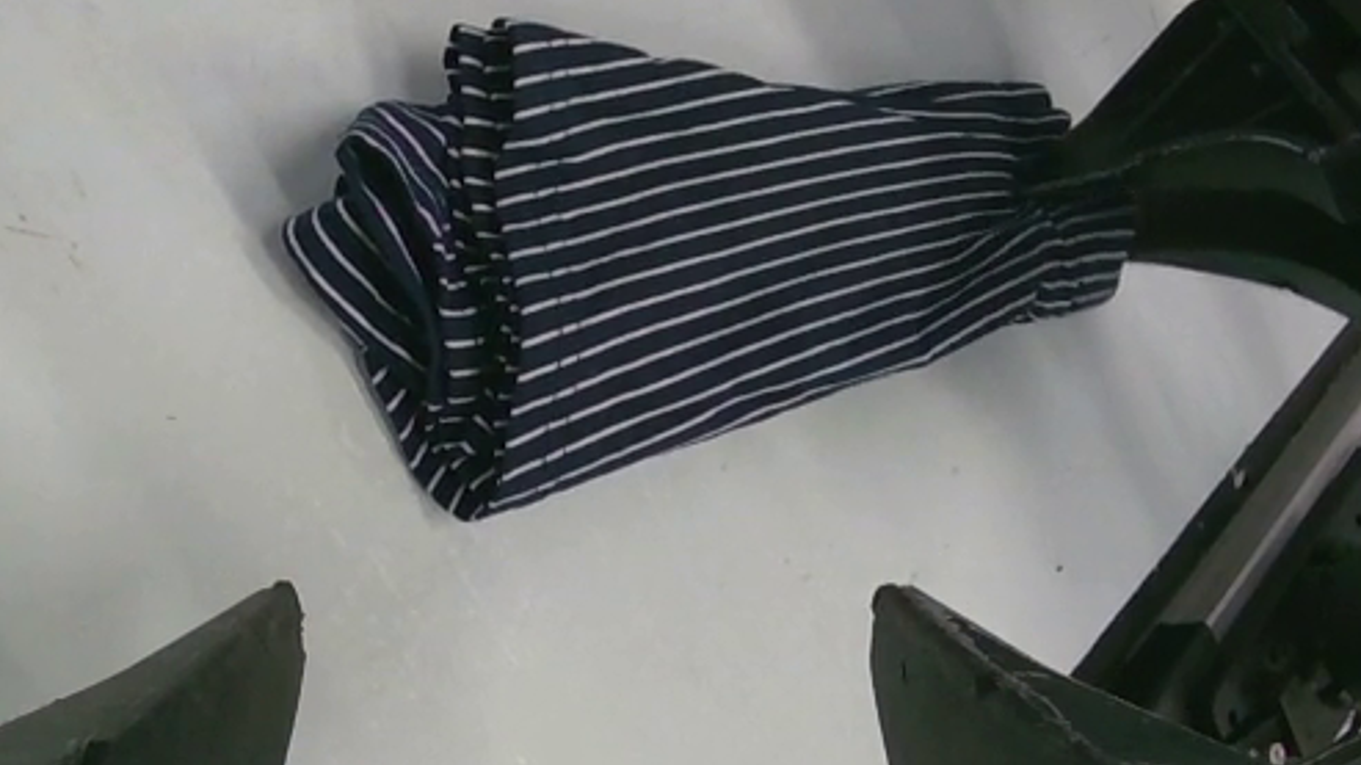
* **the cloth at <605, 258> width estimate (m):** 0.10
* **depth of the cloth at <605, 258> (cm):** 25
